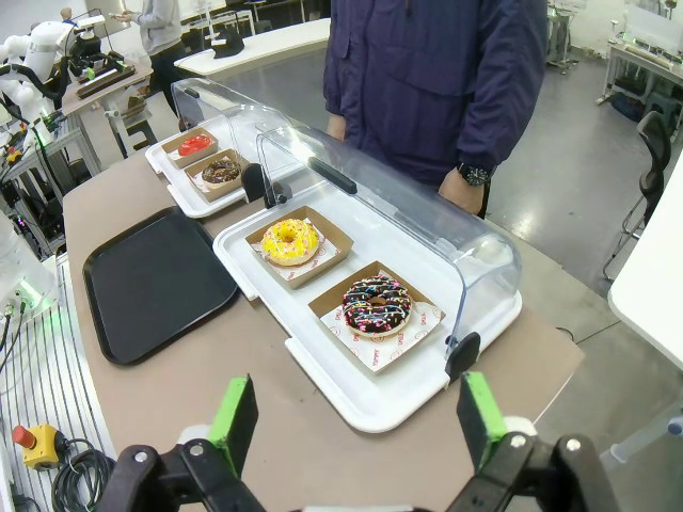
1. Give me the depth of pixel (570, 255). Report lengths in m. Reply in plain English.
The camera depth at pixel (570, 255) is 1.617 metres.
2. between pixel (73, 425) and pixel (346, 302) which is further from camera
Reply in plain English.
Ranking pixel (73, 425) and pixel (346, 302) by depth, the farther comes out as pixel (73, 425).
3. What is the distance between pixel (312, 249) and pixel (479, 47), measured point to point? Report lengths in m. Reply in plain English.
The distance of pixel (312, 249) from pixel (479, 47) is about 0.458 metres.
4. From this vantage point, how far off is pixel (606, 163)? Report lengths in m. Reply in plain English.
The distance between the camera and pixel (606, 163) comes out to 2.129 metres.
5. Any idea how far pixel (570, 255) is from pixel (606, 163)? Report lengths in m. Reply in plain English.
Between pixel (570, 255) and pixel (606, 163), the distance is 1.088 metres.
